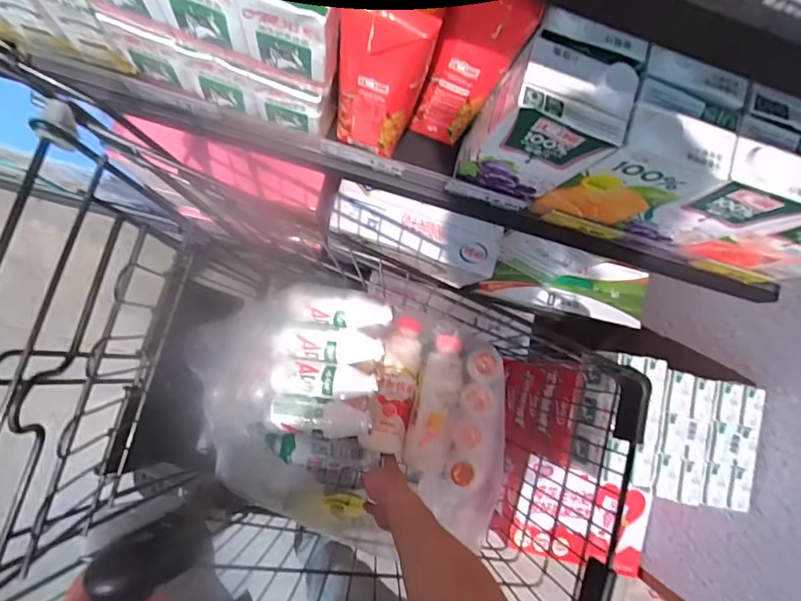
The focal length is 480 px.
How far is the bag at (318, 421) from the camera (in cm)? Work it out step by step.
Edge pixels: (204, 421), (506, 421)
Physical size ≈ 43.5 cm
Apparent size = 506 - 204 = 302 px
Distance from the camera = focal length × physical size / apparent size = 480 × 43.5 / 302 = 69.1 cm
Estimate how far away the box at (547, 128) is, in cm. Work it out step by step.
Edge pixels: (574, 49), (523, 202)
Physical size ≈ 15.0 cm
Apparent size = √((574 - 523)² + (202 - 49)²) = 161 px
Distance from the camera = focal length × physical size / apparent size = 480 × 15.0 / 161 = 44.7 cm
